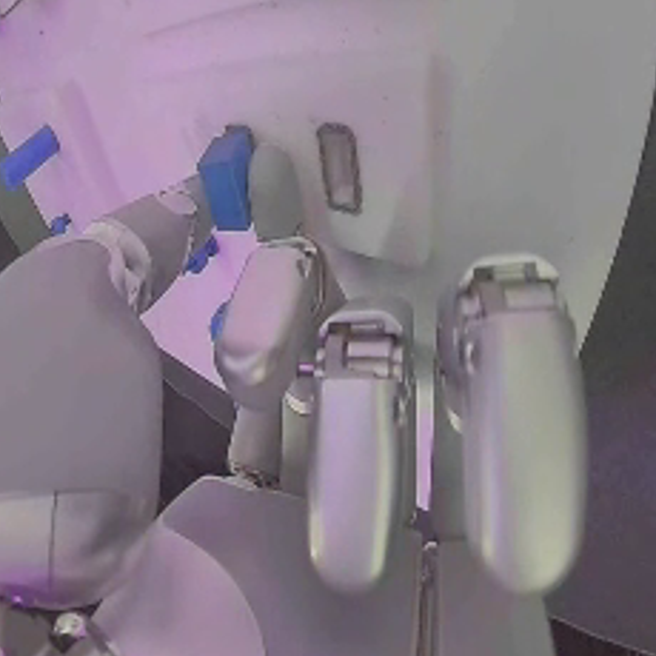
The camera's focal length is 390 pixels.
**What's the camera depth reading for the point at 449,1 in cm? Digits only.**
7.4

**What's the camera depth reading for the point at 326,18 in cm? Digits only.**
8.8

**What's the camera depth reading for the point at 7,89 in cm? Digits only.**
19.6

**What's the camera depth reading for the point at 332,21 in cm? Digits only.**
8.8

